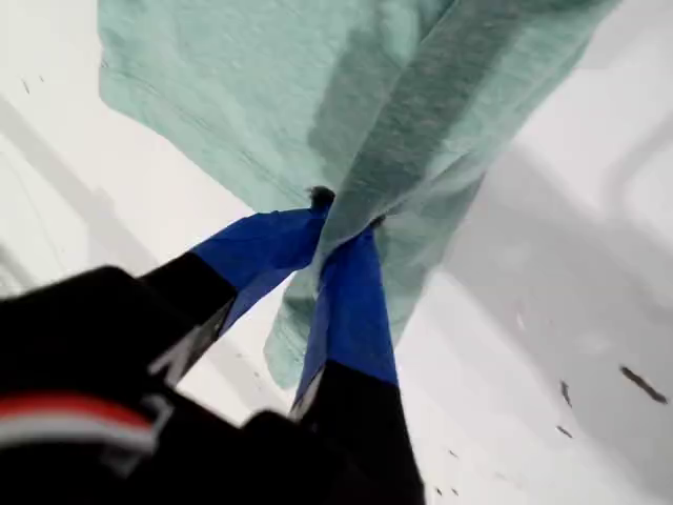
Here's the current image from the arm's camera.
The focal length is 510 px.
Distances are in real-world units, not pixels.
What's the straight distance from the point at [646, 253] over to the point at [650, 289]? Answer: 1.1 cm.
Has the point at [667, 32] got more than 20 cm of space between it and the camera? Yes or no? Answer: No.
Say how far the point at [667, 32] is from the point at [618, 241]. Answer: 5.1 cm.
